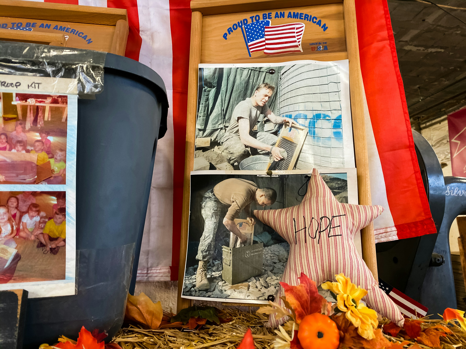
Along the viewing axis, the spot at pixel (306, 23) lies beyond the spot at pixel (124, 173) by 22.3 cm.
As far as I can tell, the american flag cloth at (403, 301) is 66.2 cm from the camera.
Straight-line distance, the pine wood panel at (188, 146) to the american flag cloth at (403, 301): 51.4 cm.
